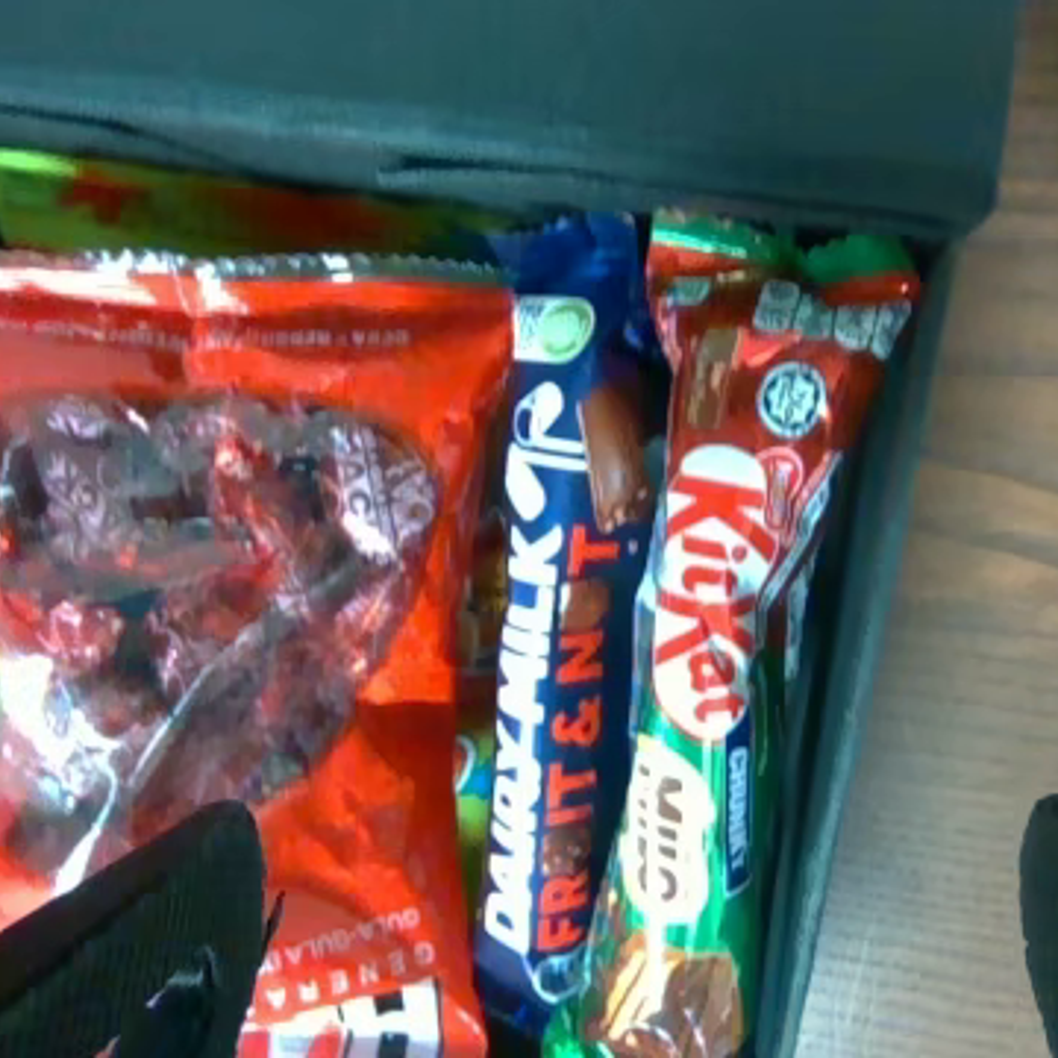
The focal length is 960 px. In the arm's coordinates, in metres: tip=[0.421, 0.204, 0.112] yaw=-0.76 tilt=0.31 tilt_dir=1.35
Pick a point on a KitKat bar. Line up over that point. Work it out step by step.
KitKat bar: pixel (727, 592)
Spot straight below the gripper: (673, 732)
Error right in the picture ~ 0.008 m
Error up in the picture ~ 0.020 m
Picture right, in the arm's axes = (cos(yaw), sin(yaw)) = (cos(-0.76), sin(-0.76)) = (0.725, -0.689)
Picture up, in the arm's axes = (-sin(yaw), cos(yaw)) = (0.689, 0.725)
Move = error right * picture right + error up * picture up = 0.008 * (0.725, -0.689) + 0.020 * (0.689, 0.725) = (0.020, 0.009) m
Goal = tip + move = (0.421, 0.204) + (0.020, 0.009) = (0.441, 0.213) m
Distance to move = sqrt(0.020**2 + 0.009**2) = 0.022 m
Lined up before moving (within 0.02 m)? 0.022 >= 0.02, so no
